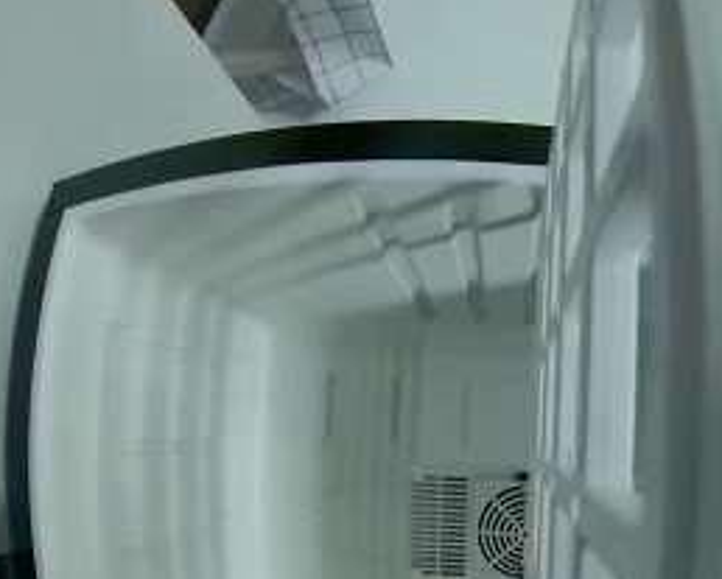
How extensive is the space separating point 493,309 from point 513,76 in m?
0.431

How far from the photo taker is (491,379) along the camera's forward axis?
0.338 meters

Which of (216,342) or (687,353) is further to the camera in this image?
(216,342)

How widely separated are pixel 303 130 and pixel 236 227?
0.208ft

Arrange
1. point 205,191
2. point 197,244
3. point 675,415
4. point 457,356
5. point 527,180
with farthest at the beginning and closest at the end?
point 457,356 → point 197,244 → point 205,191 → point 527,180 → point 675,415

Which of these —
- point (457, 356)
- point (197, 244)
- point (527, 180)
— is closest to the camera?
point (527, 180)

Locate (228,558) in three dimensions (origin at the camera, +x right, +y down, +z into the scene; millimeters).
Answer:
(-130, 212, 331)

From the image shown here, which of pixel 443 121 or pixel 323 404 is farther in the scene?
pixel 323 404

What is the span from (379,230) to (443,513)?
0.771ft

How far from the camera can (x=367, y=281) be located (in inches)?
11.56

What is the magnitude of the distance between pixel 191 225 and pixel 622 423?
0.234 meters

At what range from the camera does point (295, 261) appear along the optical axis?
0.277 metres

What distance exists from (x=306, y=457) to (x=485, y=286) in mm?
221

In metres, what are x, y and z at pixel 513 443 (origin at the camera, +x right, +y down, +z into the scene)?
(0.119, 0.123, 0.314)

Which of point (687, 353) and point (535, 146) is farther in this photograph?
point (535, 146)

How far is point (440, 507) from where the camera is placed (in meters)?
0.318

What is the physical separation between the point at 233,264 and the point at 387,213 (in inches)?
4.74

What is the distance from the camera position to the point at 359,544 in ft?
1.091

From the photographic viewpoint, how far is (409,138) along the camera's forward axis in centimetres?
19.0

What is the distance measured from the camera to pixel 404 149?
0.618ft

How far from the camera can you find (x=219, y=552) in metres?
0.326

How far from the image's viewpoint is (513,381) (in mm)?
331

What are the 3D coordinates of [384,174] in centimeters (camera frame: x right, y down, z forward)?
(0.8, -4.7, 18.7)
